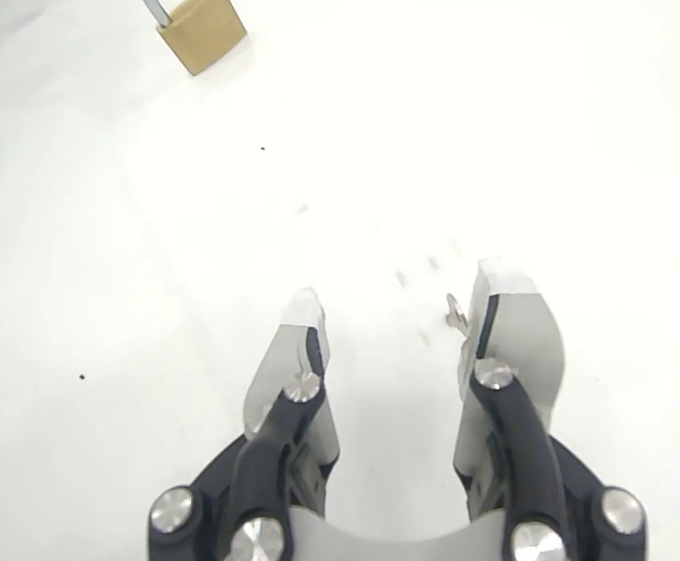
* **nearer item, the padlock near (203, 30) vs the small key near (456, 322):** The small key.
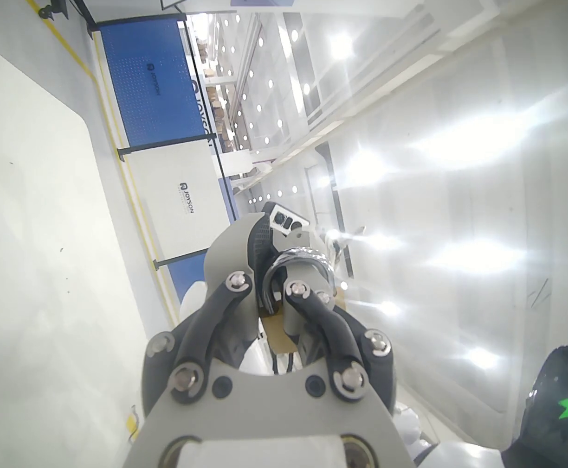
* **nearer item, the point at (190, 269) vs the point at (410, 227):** The point at (190, 269).
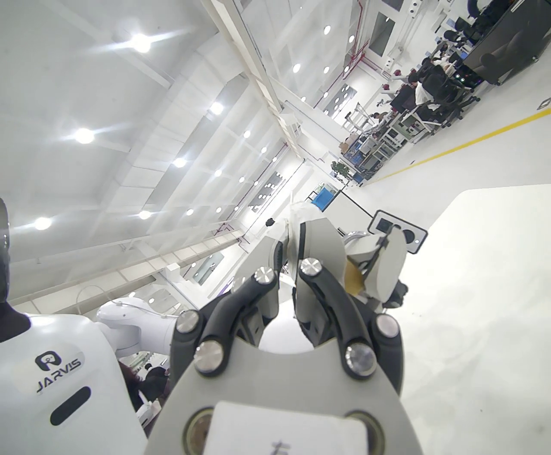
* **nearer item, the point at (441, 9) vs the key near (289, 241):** The key near (289, 241).
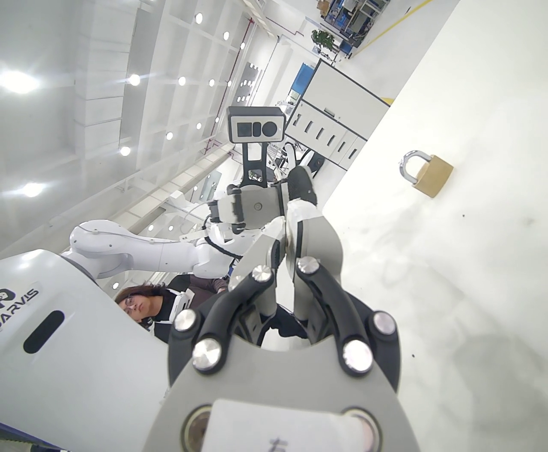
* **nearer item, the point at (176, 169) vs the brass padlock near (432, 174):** The brass padlock near (432, 174).
